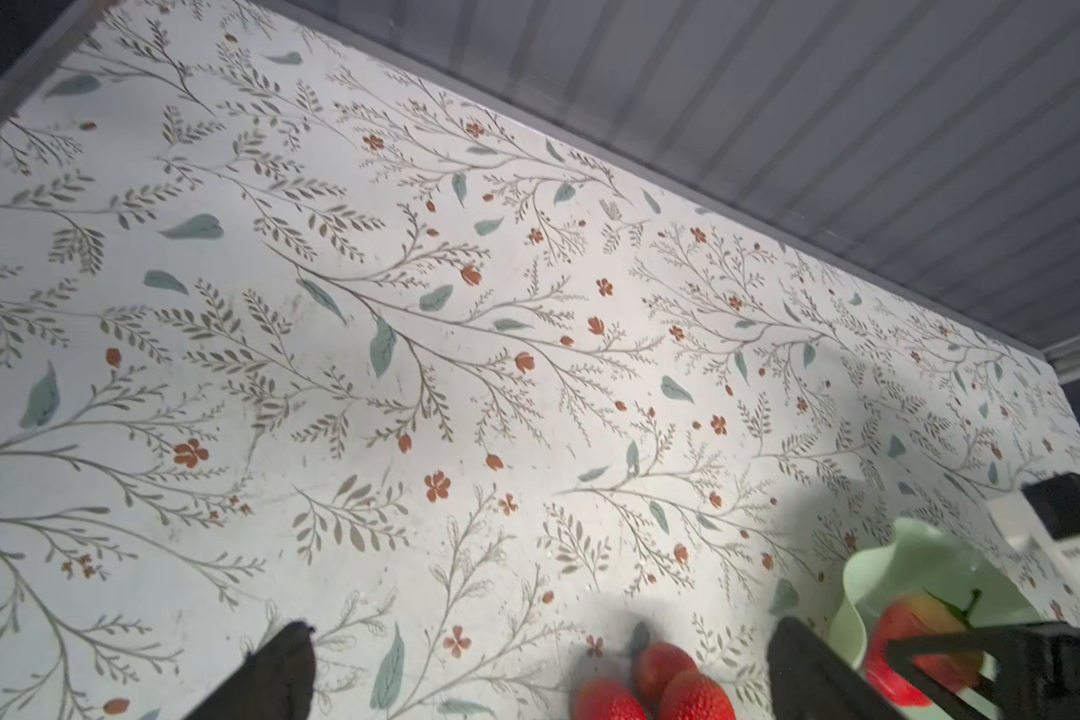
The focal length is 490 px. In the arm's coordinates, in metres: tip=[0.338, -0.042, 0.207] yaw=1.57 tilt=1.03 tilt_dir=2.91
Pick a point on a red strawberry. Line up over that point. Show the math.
Red strawberry: pixel (697, 719)
Going straight down, the gripper lands at: (398, 662)
Offset right in the picture ~ 0.135 m
Offset up in the picture ~ -0.023 m
Picture right, in the arm's axes = (cos(yaw), sin(yaw)) = (cos(1.57), sin(1.57)) = (0.001, 1.000)
Picture up, in the arm's axes = (-sin(yaw), cos(yaw)) = (-1.000, 0.001)
Move = offset right * picture right + offset up * picture up = 0.135 * (0.001, 1.000) + (-0.023) * (-1.000, 0.001) = (0.023, 0.135) m
Goal = tip + move = (0.338, -0.042) + (0.023, 0.135) = (0.361, 0.093) m
Length of the move = sqrt(0.023**2 + 0.135**2) = 0.137 m
Lined up before moving (within 0.02 m)? 0.137 >= 0.02, so no
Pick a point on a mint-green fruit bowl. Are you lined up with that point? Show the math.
Mint-green fruit bowl: pixel (929, 561)
Going straight down, the gripper lands at: (398, 662)
Offset right in the picture ~ 0.371 m
Offset up in the picture ~ 0.060 m
Picture right, in the arm's axes = (cos(yaw), sin(yaw)) = (cos(1.57), sin(1.57)) = (0.001, 1.000)
Picture up, in the arm's axes = (-sin(yaw), cos(yaw)) = (-1.000, 0.001)
Move = offset right * picture right + offset up * picture up = 0.371 * (0.001, 1.000) + 0.060 * (-1.000, 0.001) = (-0.060, 0.371) m
Goal = tip + move = (0.338, -0.042) + (-0.060, 0.371) = (0.278, 0.329) m
Length of the move = sqrt((-0.060)**2 + 0.371**2) = 0.376 m
Lined up (within 0.02 m)? 0.376 >= 0.02, so no
